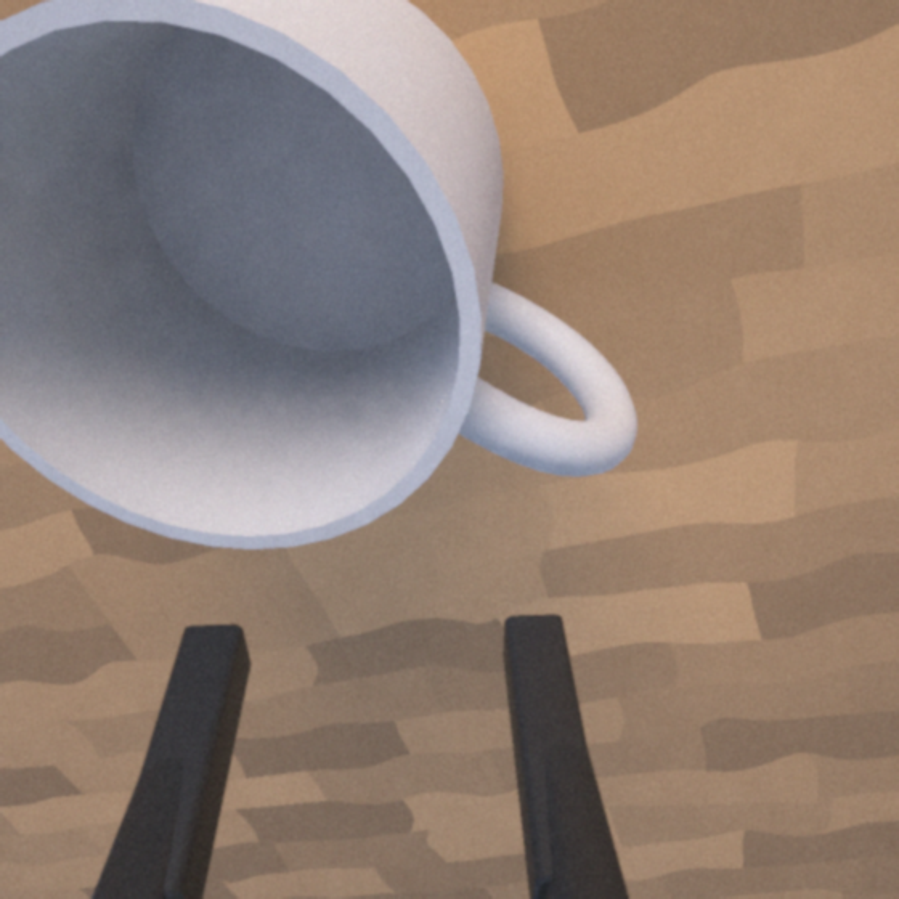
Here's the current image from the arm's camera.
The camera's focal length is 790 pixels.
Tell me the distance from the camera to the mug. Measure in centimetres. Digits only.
18.8
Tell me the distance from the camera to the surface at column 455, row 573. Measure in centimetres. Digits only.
24.1
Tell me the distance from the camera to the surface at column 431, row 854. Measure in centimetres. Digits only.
33.0
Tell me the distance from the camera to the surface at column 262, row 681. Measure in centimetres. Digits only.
27.8
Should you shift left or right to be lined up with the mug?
left
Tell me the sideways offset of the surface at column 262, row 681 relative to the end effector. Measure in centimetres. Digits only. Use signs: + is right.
-5.0
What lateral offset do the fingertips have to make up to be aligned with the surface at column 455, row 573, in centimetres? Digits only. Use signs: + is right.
+1.7
